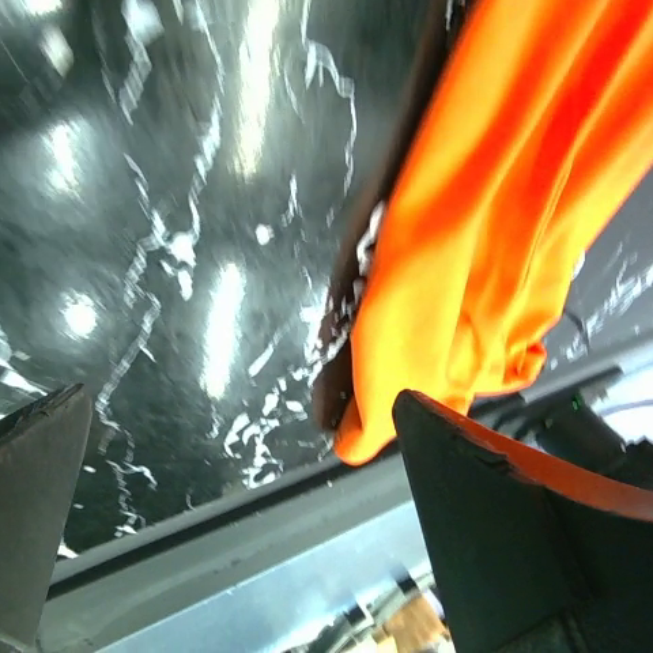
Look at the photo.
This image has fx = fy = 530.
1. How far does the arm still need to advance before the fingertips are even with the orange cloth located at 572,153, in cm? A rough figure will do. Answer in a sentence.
Only counting the approach direction, the orange cloth located at 572,153 is forward of the fingertip plane by 11 cm.
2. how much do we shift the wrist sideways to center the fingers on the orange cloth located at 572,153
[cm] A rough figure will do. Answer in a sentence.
Measured sideways from the fingers, the position of the orange cloth located at 572,153 is 13 cm to the right.
